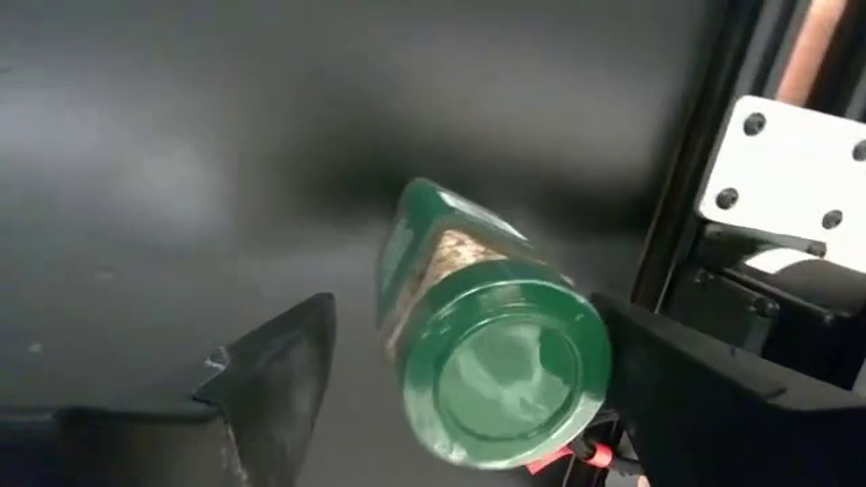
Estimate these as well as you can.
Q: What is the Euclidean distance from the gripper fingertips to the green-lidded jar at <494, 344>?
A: 2.2 cm.
